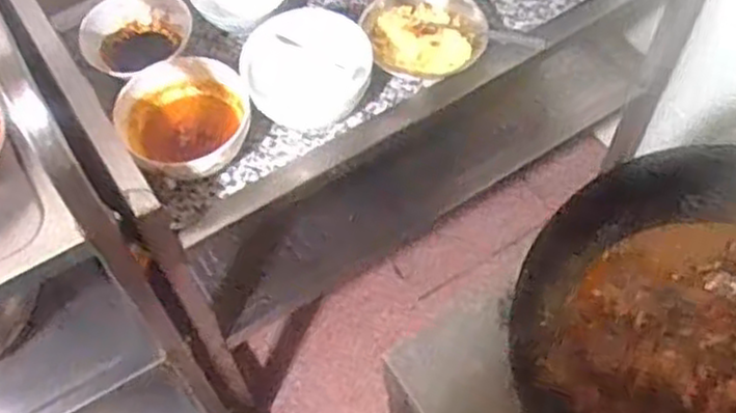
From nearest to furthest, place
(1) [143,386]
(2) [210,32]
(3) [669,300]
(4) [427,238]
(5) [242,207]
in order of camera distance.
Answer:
(3) [669,300], (5) [242,207], (2) [210,32], (1) [143,386], (4) [427,238]

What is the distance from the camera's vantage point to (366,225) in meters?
1.363

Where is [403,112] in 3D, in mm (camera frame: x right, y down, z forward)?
(42, -112, 954)

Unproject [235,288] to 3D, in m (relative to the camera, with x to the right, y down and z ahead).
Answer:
(-0.198, 0.123, 1.189)

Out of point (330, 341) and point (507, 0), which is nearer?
point (507, 0)

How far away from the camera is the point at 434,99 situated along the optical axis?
95.8 cm

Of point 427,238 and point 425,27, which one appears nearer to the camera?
point 425,27

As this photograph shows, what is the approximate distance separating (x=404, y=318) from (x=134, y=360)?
0.592 m

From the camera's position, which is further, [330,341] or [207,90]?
[330,341]

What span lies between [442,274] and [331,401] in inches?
11.94

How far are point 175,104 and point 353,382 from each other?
2.222ft

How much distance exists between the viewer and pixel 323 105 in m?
0.908

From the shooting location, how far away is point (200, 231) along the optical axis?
0.861 metres

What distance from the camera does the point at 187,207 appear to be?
0.877m

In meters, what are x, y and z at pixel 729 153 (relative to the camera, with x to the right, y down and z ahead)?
(0.333, -0.050, 0.750)

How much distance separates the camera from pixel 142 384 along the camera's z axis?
116.5 centimetres

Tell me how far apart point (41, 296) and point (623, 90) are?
0.964 meters

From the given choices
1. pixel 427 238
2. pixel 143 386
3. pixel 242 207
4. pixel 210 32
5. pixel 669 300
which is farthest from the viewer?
pixel 427 238

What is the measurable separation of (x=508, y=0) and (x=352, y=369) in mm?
714

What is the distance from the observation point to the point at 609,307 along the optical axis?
2.361 ft

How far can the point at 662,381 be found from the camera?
0.677 meters

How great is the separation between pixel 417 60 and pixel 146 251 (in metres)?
0.385

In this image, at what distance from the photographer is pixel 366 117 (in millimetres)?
928
